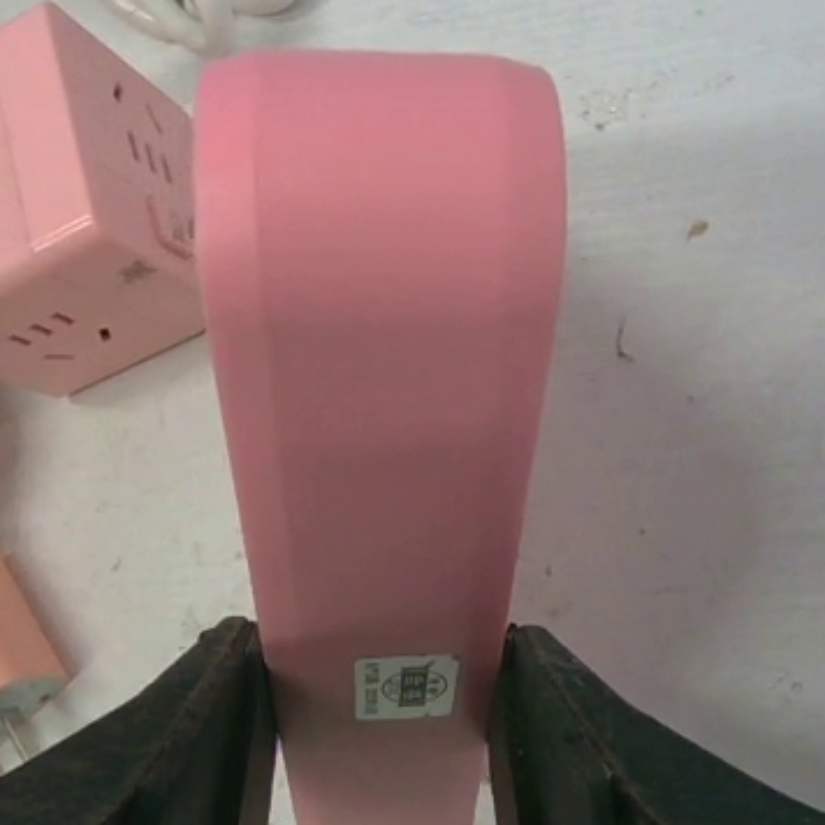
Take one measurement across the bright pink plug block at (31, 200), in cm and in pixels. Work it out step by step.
True size ≈ 8.4 cm
Edge pixels: (2, 28), (65, 393)
Size in pixels = √((65 − 2)² + (393 − 28)²) = 370 px
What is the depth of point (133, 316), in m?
0.235
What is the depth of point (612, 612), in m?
0.211
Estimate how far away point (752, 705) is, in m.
0.199
